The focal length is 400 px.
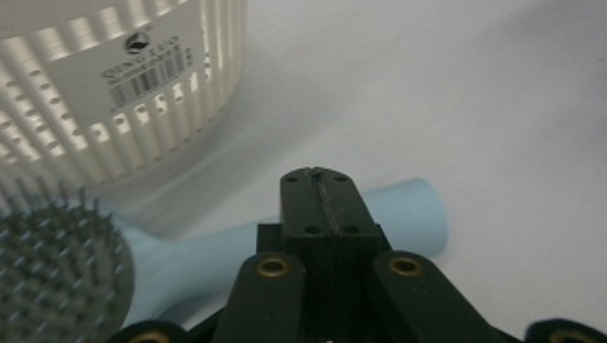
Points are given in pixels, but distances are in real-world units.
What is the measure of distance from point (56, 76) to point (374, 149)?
0.492 ft

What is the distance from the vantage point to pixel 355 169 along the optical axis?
20.7cm

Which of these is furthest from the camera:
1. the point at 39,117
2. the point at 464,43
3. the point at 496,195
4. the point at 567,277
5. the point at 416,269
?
the point at 464,43

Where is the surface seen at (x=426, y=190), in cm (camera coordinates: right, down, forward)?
(6.1, 0.9, 20.4)

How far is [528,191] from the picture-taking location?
21.3cm

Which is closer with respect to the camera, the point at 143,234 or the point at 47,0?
the point at 47,0

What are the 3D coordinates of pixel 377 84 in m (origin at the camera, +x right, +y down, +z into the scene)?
(0.044, -0.052, 0.246)

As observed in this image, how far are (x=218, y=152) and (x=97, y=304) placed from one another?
0.09 metres

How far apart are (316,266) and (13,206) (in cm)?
14.0

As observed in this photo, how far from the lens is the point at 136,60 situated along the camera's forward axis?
5.26 inches

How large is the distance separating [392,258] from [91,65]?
109 millimetres

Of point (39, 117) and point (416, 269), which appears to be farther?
point (39, 117)

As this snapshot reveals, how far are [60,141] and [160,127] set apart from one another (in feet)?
0.13

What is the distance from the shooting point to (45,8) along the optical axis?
10.3cm

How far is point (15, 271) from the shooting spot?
139 millimetres

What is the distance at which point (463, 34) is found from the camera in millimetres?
284

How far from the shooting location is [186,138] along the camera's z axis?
19.0 centimetres

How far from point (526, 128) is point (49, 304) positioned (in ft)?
0.82

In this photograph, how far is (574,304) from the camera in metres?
0.18

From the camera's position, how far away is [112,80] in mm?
133

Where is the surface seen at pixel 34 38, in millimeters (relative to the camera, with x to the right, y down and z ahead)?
(-75, -37, 108)

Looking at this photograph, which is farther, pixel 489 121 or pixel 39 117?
pixel 489 121

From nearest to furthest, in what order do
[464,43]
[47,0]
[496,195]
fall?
1. [47,0]
2. [496,195]
3. [464,43]
